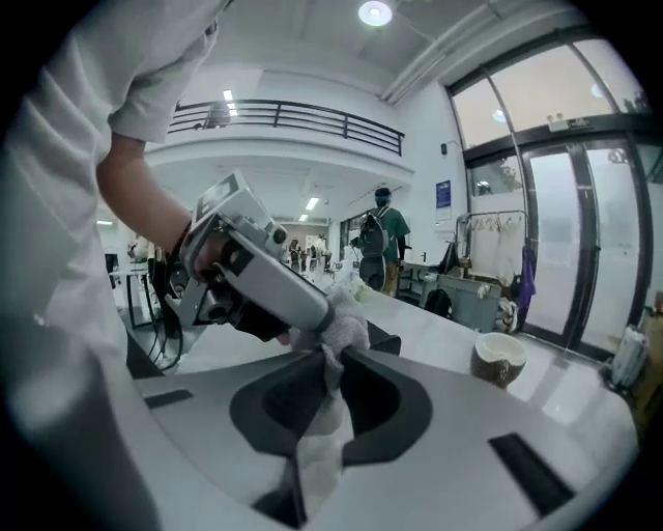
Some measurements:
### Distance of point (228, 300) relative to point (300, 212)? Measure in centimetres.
520.1 cm

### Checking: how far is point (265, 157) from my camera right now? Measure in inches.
77.2 in

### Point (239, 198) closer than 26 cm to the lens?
Yep

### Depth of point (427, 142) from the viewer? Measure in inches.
85.8 in

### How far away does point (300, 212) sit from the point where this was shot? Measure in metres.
4.861 m

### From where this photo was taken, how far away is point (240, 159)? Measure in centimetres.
195.7 cm

